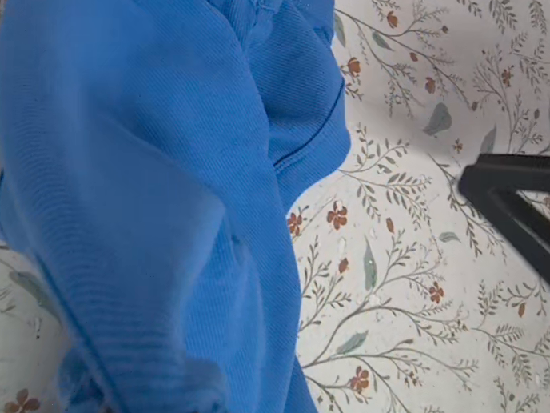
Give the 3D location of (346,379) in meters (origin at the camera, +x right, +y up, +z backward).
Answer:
(0.038, -0.096, -0.371)

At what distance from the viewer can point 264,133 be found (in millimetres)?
282

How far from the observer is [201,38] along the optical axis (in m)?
0.253

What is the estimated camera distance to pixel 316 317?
1.160 feet

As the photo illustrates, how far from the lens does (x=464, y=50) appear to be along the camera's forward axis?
44.8cm

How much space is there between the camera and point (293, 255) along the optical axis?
284 mm

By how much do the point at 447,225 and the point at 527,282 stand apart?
0.104 meters

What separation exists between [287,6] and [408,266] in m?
0.192

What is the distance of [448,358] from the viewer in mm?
432

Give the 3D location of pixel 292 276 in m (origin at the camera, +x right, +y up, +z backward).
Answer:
(0.005, -0.030, -0.280)

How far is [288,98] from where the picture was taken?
1.029ft

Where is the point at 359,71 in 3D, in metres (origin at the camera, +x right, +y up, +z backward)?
(0.054, 0.087, -0.375)

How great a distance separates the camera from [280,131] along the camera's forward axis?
30.7cm

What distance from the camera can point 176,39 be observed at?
0.794 feet
